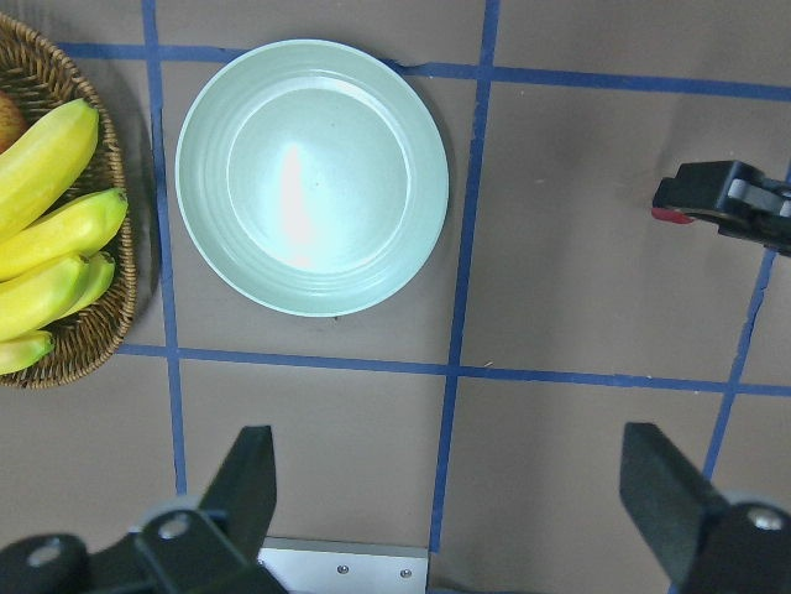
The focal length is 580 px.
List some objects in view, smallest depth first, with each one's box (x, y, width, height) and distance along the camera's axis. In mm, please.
1. black plastic part: [653, 161, 138, 95]; 320 mm
2. yellow banana: [0, 99, 99, 142]; 365 mm
3. brown round fruit: [0, 90, 27, 63]; 385 mm
4. yellow banana: [0, 188, 127, 93]; 385 mm
5. yellow banana: [0, 254, 89, 88]; 387 mm
6. brown wicker basket: [0, 14, 136, 375]; 406 mm
7. yellow banana: [58, 251, 57, 68]; 411 mm
8. yellow banana: [0, 330, 54, 45]; 424 mm
9. light green plate: [176, 40, 273, 277]; 431 mm

